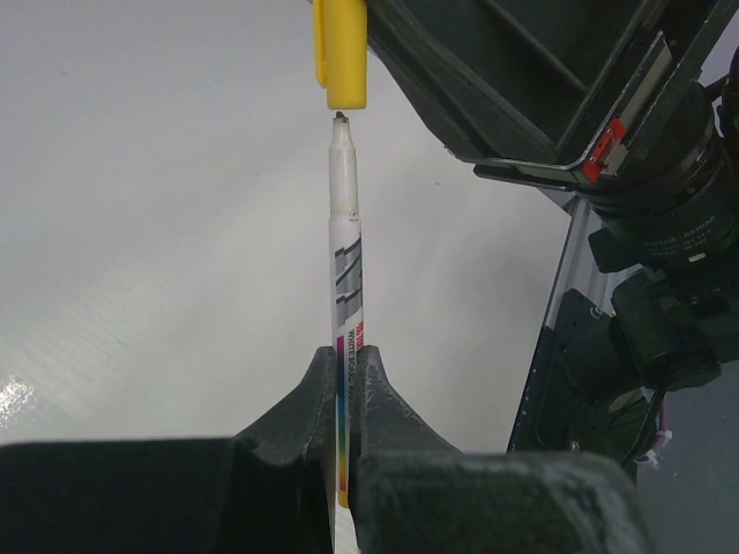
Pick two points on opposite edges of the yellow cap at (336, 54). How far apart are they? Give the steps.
Actual span: about 1.4 cm
Edge pixels: (315, 54), (366, 54)
Span in pixels = 366 - 315 = 51 px
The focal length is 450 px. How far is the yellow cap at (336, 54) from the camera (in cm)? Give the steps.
Distance from the camera = focal length * actual span / span in pixels = 450 * 1.4 / 51 = 12.4 cm
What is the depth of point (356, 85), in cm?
12.2
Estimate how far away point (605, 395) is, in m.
0.396
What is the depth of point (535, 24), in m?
0.131
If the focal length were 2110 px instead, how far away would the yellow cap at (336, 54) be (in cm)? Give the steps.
Distance from the camera = focal length * actual span / span in pixels = 2110 * 1.4 / 51 = 57.9 cm
